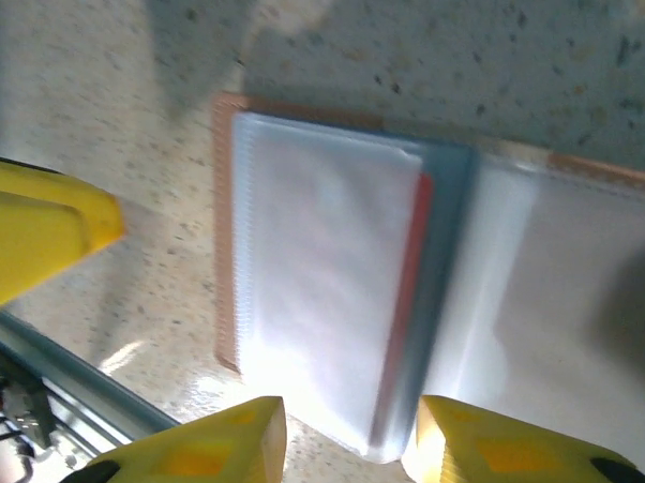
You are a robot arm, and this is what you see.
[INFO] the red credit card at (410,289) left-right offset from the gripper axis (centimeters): 1.5 to the right
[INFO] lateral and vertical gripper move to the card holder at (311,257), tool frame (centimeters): 1.1 to the left, 2.1 up
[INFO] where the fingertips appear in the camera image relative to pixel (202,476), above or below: above
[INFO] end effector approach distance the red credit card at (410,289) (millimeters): 24
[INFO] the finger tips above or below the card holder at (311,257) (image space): below
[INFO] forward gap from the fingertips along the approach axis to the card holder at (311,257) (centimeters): 3.9
